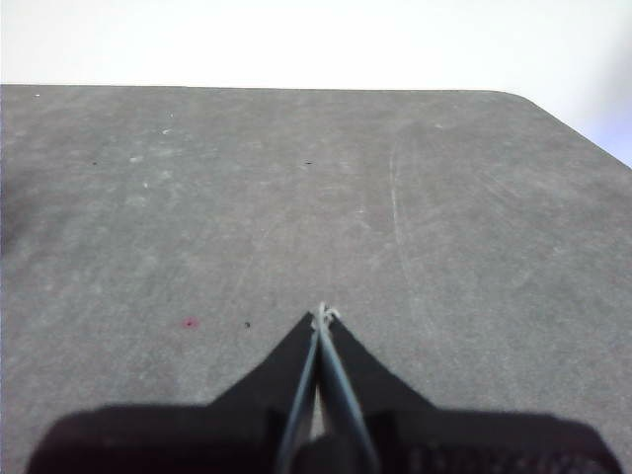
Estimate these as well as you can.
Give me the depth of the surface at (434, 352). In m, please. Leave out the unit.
0.281
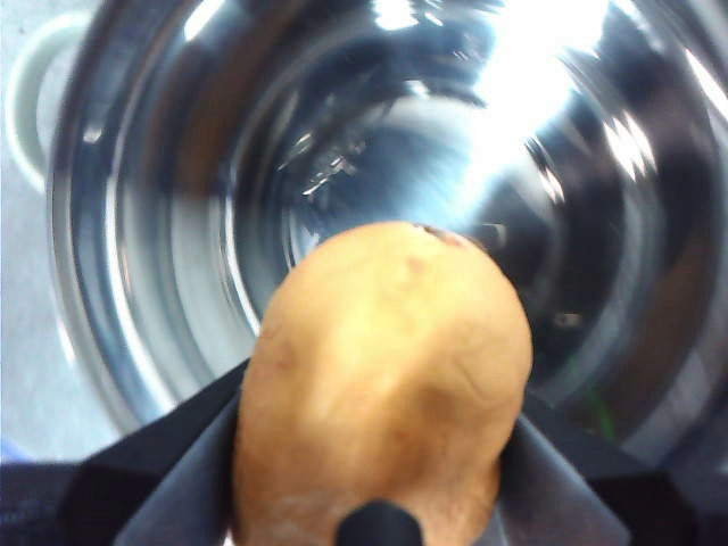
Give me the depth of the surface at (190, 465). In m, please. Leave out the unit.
0.087
